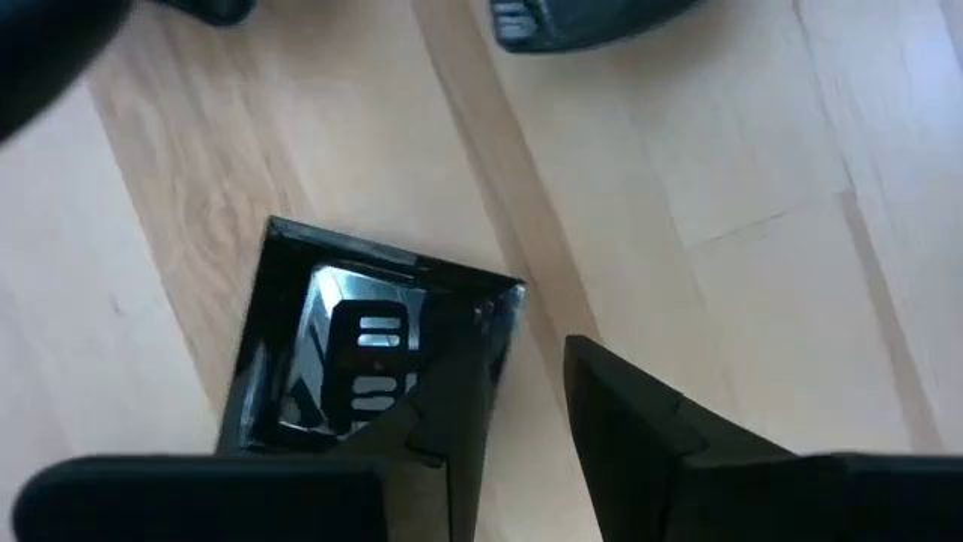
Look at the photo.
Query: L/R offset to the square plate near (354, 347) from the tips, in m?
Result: 0.043 m left
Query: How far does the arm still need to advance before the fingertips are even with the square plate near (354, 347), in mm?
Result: 13 mm
